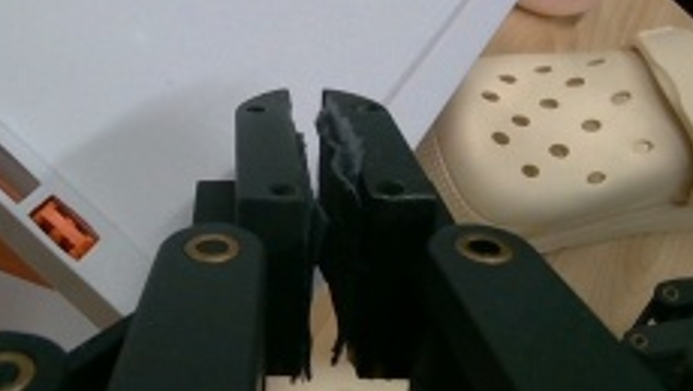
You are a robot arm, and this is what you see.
**What's the z-distance of the surface at x=384, y=31 from the camera? Tell me briefly.**
6 inches or so.

**What's the range from the camera to the surface at x=411, y=19? Tell me briefly.**
6 inches.

**What's the z-distance of the surface at x=19, y=64 from the camera? Answer in a sentence.**
The depth is 4 inches.

**For this image, determine the depth of the surface at x=513, y=257. Answer in a sentence.**
Its depth is about 3 inches.

**distance the surface at x=19, y=64 and the surface at x=97, y=359
Answer in a sentence.**
It comes to 2 inches.

**is the surface at x=85, y=287 more distant from the lens than the surface at x=97, y=359
Answer yes or no.**
yes

**Distance from camera to the surface at x=296, y=290: does it exceed 6 inches? Answer yes or no.**
no

**How far does the surface at x=513, y=257 sit from the surface at x=85, y=287? Tell me briefly.**
Approximately 2 inches.

